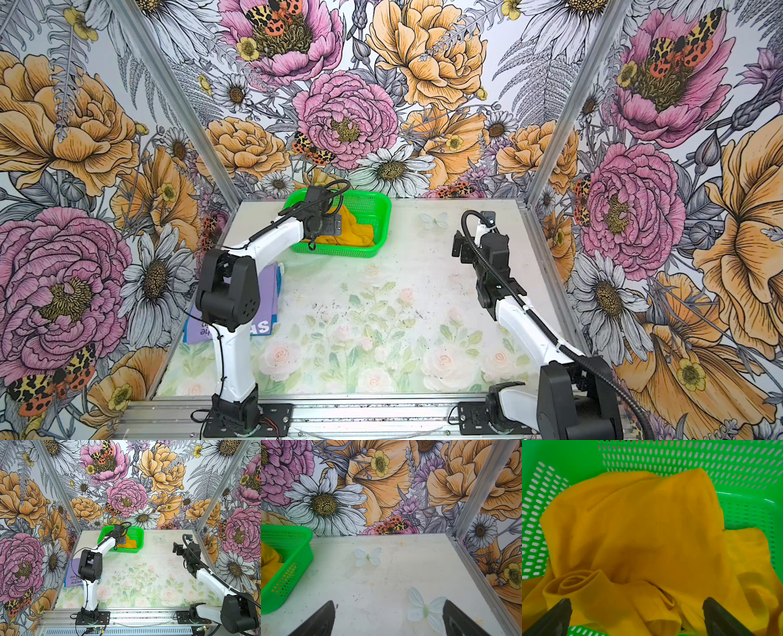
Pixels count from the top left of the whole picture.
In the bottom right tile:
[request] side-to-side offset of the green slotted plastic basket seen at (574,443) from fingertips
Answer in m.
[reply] Left: 0.078 m
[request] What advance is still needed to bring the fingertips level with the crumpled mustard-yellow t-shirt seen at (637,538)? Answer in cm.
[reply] 7.7 cm
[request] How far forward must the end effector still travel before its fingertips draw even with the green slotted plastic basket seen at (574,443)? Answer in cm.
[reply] 14.2 cm
